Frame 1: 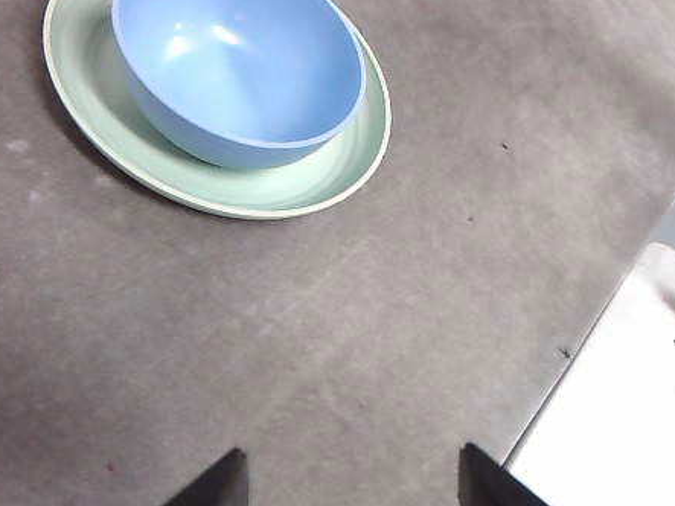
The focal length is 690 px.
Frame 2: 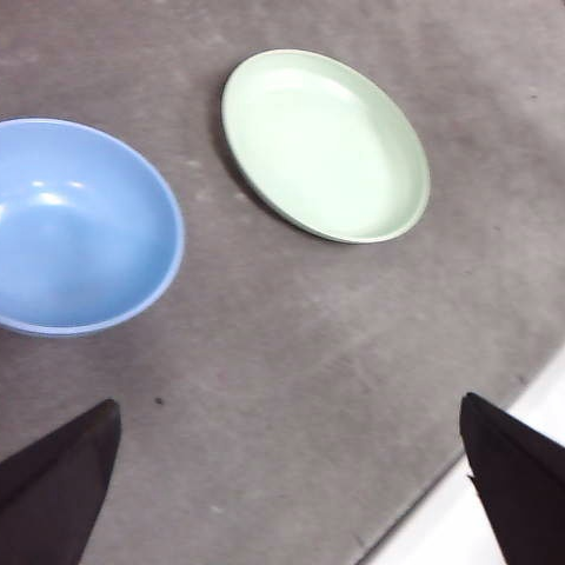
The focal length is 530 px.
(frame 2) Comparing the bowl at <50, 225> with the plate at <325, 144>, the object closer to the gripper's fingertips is the bowl.
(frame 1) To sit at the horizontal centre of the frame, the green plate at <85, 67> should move right.
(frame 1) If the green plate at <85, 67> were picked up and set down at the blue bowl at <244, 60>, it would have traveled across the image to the right.
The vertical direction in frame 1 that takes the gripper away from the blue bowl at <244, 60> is down.
